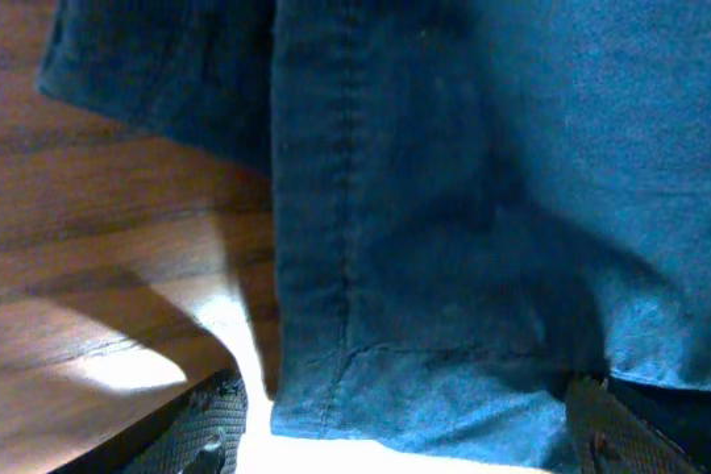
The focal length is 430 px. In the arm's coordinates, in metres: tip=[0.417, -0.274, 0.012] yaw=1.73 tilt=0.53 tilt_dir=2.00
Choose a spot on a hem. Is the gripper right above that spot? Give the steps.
Hem: at (379, 383)
Spot straight below the gripper: (403, 388)
Error right in the image ≈ -0.006 m
Error up in the image ≈ 0.004 m
Image right, in the arm's axes = (cos(yaw), sin(yaw)) = (cos(1.73), sin(1.73)) = (-0.159, 0.987)
Image up, in the arm's axes = (-sin(yaw), cos(yaw)) = (-0.987, -0.159)
Move = error right * image right + error up * image up = -0.006 * (-0.159, 0.987) + 0.004 * (-0.987, -0.159) = (-0.003, -0.007) m
New position = tip + move = (0.417, -0.274) + (-0.003, -0.007) = (0.414, -0.281) m
Length of the move = sqrt((-0.003)^2 + (-0.007)^2) = 0.008 m
Lined up (within 0.02 m)? 0.008 < 0.02, so yes
